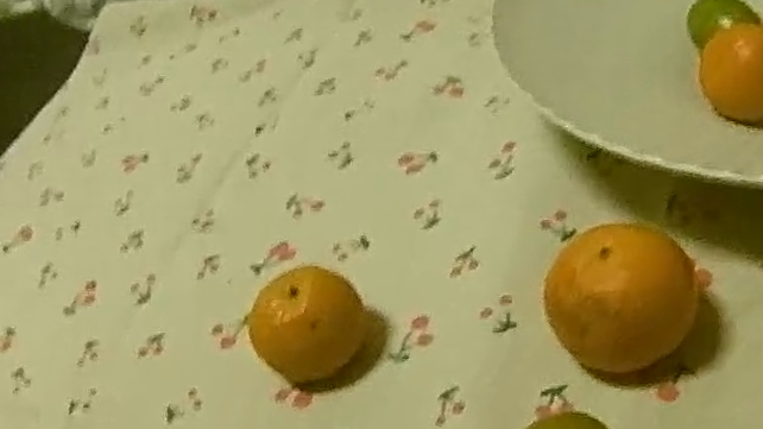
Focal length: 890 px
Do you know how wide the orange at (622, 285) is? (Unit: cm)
4.1 cm.
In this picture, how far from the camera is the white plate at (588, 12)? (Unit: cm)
32.1 cm.
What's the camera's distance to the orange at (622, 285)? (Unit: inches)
8.8 in.
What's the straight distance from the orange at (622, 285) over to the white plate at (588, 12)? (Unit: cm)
14.6 cm.
